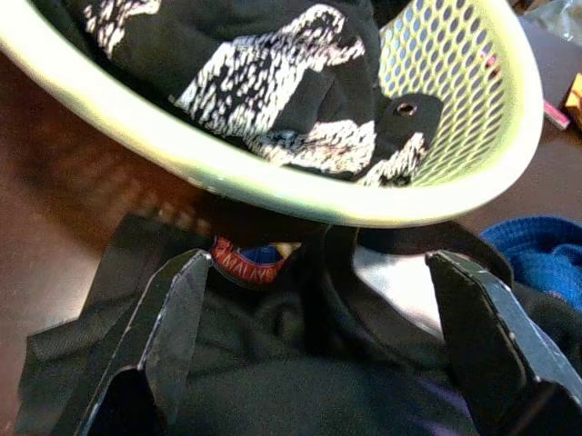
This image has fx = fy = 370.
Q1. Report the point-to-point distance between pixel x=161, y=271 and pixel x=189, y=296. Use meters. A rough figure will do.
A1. ~0.01 metres

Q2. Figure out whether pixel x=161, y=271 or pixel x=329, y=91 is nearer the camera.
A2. Looks like pixel x=161, y=271.

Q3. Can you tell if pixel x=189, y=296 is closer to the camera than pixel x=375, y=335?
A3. yes

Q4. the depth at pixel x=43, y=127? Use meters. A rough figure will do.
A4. 0.18 metres.

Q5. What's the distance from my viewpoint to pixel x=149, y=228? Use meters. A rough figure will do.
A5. About 0.18 metres from the camera.

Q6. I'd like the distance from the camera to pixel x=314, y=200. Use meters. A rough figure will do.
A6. It's about 0.12 metres away.

